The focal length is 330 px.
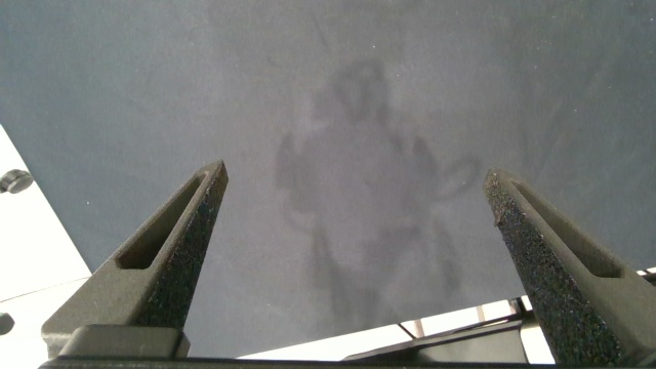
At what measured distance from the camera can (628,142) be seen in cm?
26.3

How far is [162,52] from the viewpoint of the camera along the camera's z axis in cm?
26.2

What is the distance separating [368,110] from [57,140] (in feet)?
0.89

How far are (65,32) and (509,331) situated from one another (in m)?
0.52

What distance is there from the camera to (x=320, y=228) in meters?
0.30

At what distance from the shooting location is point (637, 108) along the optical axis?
0.835ft

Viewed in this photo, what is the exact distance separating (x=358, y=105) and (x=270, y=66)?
0.249 ft

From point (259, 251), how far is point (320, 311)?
0.09 metres

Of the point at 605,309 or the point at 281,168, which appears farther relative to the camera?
the point at 281,168

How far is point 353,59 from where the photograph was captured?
0.26m

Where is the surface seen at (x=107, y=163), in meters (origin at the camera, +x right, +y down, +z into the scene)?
(-0.196, -0.018, 0.293)

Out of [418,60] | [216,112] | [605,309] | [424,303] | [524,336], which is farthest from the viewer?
[524,336]

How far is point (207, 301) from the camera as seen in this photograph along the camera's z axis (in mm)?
336

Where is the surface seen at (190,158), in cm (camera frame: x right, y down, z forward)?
(-12.0, -2.2, 28.8)

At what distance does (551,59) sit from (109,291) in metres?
0.30

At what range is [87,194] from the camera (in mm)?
303

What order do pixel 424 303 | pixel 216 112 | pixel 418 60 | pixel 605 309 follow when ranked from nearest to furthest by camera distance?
pixel 605 309, pixel 418 60, pixel 216 112, pixel 424 303

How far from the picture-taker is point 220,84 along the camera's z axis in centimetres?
26.7

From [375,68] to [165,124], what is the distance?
7.08 inches

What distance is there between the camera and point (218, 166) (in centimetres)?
11.5

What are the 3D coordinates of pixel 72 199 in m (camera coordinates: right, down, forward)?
(-0.237, 0.014, 0.306)

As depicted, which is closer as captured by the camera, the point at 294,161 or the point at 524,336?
the point at 294,161

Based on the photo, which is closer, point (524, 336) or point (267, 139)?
point (267, 139)
